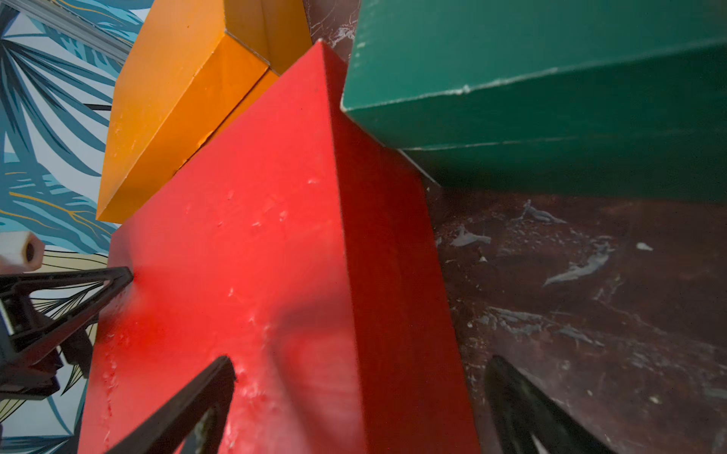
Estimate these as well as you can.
(1) Horizontal direction for moving the green box at (x=561, y=97) to the red box at (x=278, y=251)? (left/right)
Options: left | right
Solution: left
(2) With fingertips that can travel 40 cm in a straight line, would the gripper manage to reach the orange shoebox at (x=213, y=51)?
Options: Yes | No
Solution: Yes
(3) Would the gripper fingertips undershoot the red box at (x=278, y=251) given a forward move of 2 cm?
Options: Yes | No
Solution: Yes
(4) Is the red box at (x=278, y=251) down or up from the orange shoebox at (x=213, y=51), going by the image?
Options: up | down
Solution: down
(5) To decrease the distance from the green box at (x=561, y=97), which vertical direction in the image should the gripper take?
Options: down | up
Solution: up
(6) The green box at (x=561, y=97) is the goal; which way does the red box at (x=278, y=251) move relative to the camera: farther or closer?
Options: closer | farther
Solution: closer
